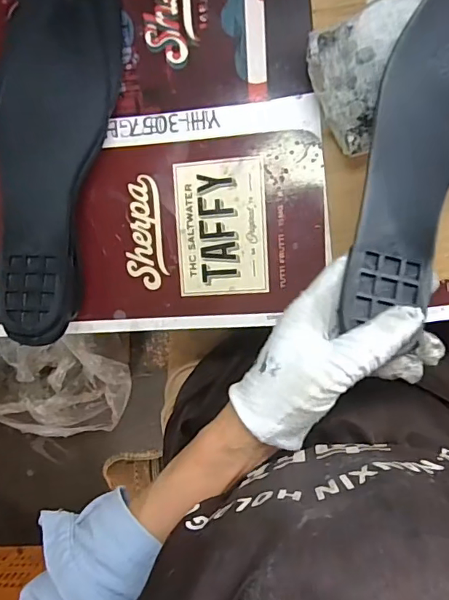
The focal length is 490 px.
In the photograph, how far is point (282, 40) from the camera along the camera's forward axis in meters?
0.387

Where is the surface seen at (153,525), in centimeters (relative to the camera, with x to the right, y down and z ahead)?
(-4.6, 14.7, 31.0)

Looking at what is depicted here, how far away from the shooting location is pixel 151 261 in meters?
0.414

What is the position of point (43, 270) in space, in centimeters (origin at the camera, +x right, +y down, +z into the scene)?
(-13.6, -2.1, 37.7)

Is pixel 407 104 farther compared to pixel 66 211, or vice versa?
pixel 66 211

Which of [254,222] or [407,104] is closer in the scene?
[407,104]

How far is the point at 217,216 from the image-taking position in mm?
403

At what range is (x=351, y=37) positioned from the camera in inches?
12.65

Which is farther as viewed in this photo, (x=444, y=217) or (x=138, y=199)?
(x=138, y=199)

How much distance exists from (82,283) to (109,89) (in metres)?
0.152

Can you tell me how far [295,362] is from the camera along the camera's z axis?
0.278m

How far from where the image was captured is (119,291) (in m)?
0.420

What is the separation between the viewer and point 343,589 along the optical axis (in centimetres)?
16.6

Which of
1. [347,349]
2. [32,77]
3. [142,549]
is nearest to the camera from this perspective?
[347,349]

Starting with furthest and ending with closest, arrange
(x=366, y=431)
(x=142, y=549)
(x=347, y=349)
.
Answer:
(x=366, y=431) > (x=142, y=549) > (x=347, y=349)

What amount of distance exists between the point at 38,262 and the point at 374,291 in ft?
0.808

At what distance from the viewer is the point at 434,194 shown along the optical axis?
30.8 centimetres

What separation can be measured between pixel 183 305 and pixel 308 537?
0.822 feet

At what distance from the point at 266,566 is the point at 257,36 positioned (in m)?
0.365

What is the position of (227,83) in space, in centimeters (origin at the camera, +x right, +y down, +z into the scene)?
(0.3, -16.4, 39.6)

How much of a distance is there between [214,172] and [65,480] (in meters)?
1.121

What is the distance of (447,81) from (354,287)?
13.4cm

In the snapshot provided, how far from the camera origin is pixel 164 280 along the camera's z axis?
1.355ft
